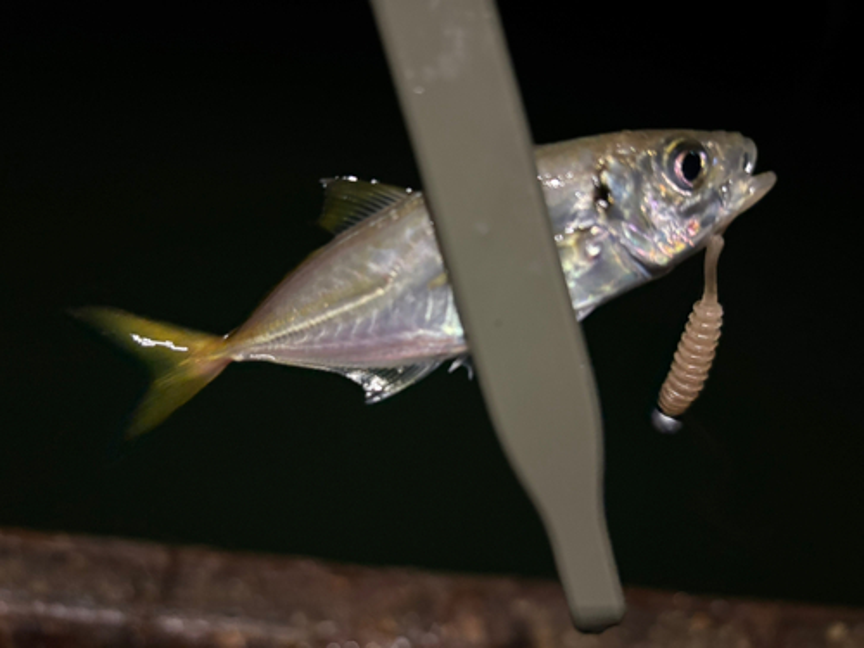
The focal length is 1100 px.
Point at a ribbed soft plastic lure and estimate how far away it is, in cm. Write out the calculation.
Location: (693, 349)
Endpoints: (669, 431), (721, 237)
Apparent size = sqrt((721 - 669)^2 + (431 - 237)^2) = 201 px
True size: about 4.5 cm
Distance from the camera = focal length * true size / apparent size = 1100 * 4.5 / 201 = 24.6 cm
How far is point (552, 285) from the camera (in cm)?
19.1
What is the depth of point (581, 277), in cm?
24.6
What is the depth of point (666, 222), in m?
0.246
